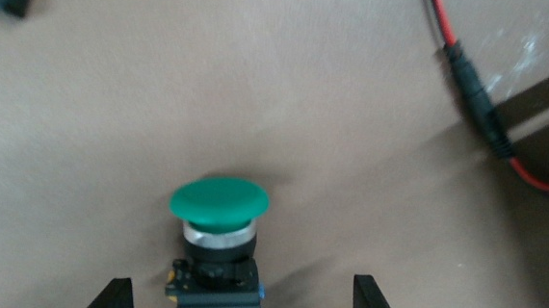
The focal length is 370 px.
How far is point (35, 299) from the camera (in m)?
0.17
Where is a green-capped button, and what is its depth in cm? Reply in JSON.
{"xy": [220, 206], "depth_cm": 14.0}
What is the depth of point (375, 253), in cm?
17.9
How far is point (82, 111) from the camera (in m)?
0.15
